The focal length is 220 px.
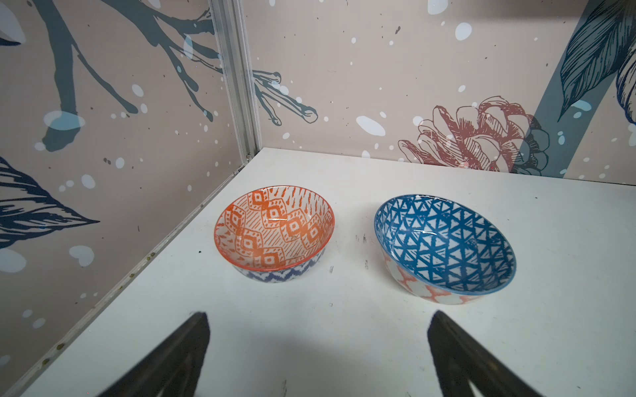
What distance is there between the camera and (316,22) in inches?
15.55

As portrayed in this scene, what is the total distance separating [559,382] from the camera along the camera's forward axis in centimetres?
16.6

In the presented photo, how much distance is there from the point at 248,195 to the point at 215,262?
8.0cm

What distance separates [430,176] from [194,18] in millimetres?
460

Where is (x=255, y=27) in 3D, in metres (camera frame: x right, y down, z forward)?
(-0.114, -0.290, 0.417)

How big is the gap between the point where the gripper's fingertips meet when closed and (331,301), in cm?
13.1

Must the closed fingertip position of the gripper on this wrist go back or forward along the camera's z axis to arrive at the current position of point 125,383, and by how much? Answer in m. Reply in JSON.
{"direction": "back", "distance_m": 0.034}

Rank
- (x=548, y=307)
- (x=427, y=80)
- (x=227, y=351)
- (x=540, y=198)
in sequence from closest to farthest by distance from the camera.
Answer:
(x=227, y=351)
(x=548, y=307)
(x=540, y=198)
(x=427, y=80)

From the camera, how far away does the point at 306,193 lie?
0.263 metres

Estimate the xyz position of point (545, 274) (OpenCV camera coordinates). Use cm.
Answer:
(24.4, 8.1, 23.8)

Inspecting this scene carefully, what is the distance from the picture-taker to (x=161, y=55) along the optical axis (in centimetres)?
30.8

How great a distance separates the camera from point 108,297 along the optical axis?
27.4 cm

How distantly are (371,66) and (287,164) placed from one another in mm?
231

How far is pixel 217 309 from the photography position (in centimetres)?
21.0

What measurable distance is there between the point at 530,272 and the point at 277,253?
0.276 meters

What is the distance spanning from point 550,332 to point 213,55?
56.0 cm

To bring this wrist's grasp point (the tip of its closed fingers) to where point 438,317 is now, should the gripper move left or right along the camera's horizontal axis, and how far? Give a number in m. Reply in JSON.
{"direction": "right", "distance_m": 0.049}

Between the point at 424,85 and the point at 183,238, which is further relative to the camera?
the point at 424,85

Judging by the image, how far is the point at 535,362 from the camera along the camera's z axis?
0.176 m

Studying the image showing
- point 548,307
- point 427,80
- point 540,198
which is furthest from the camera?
point 427,80

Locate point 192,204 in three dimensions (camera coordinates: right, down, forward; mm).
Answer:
(-222, 19, 399)

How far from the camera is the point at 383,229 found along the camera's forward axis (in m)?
0.237

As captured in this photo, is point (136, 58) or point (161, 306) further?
point (136, 58)

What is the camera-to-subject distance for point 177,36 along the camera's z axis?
330mm

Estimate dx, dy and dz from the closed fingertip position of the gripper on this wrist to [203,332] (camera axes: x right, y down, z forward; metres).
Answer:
(-0.046, 0.002, -0.003)

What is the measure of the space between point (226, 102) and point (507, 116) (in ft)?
1.749

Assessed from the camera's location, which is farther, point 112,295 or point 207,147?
point 207,147
